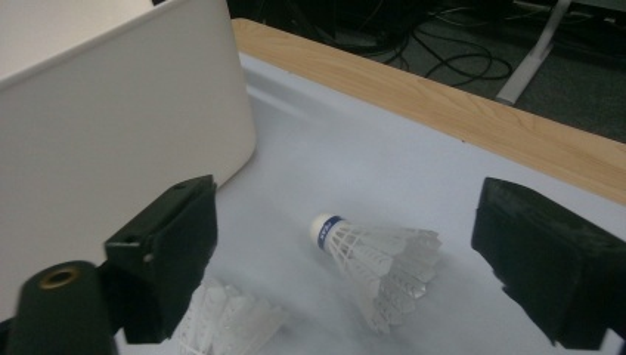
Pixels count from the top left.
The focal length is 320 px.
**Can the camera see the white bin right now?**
Yes

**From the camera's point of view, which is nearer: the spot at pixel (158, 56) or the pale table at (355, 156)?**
spot at pixel (158, 56)

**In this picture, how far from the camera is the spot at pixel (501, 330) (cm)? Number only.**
18.8

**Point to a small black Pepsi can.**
No small black Pepsi can in this image

